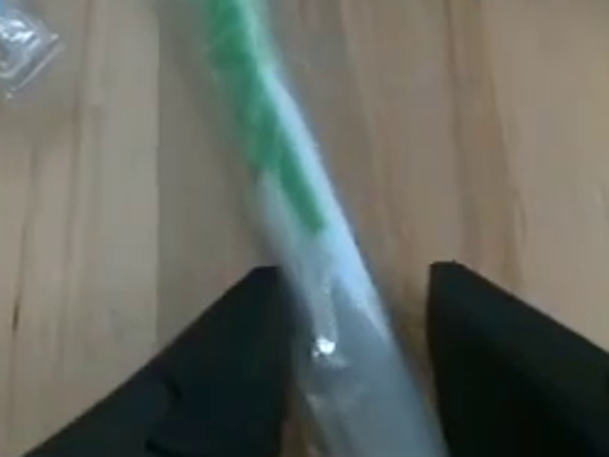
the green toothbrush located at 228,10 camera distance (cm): 12.4
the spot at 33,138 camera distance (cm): 11.8
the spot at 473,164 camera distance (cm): 12.0
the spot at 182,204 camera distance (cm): 11.6
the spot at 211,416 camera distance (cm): 6.6
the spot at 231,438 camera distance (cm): 6.4
